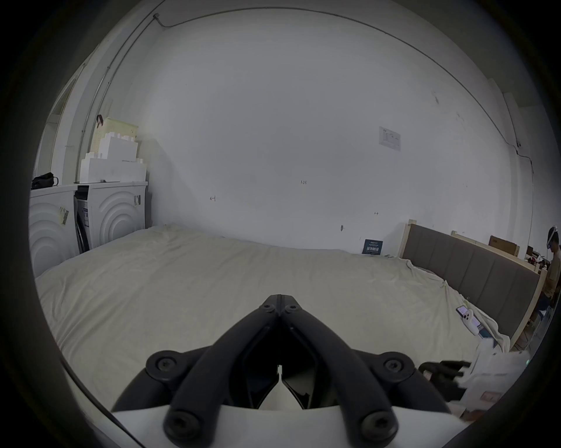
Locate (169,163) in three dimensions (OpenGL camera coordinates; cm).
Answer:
(-92.4, 51.1, -111.2)

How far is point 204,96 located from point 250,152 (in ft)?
2.254

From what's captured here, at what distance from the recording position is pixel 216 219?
1190 millimetres

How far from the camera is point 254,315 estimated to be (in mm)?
83

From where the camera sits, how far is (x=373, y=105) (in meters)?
0.990

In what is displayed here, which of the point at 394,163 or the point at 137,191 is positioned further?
the point at 394,163

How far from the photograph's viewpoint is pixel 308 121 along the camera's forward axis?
104.6cm

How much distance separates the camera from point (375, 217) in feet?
3.837

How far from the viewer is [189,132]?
1.066 metres

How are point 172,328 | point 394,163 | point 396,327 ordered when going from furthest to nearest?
point 394,163, point 396,327, point 172,328

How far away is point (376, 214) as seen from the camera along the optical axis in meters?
1.164

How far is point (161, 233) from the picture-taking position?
920 mm

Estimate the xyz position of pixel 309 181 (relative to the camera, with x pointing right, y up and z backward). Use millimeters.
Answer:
(200, 306, -1131)

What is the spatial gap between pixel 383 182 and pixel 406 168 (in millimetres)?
298

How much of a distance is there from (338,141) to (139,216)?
1636 millimetres

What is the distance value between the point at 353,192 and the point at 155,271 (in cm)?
128.3

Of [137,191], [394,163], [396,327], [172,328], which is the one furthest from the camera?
[394,163]

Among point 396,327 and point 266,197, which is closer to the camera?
point 396,327

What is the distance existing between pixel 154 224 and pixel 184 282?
1.079 m

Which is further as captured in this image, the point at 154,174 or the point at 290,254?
the point at 154,174

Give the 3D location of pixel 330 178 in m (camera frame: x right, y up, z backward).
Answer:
(0.356, 0.328, -1.124)

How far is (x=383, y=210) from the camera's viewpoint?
1157 mm

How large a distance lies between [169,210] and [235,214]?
60.4 cm
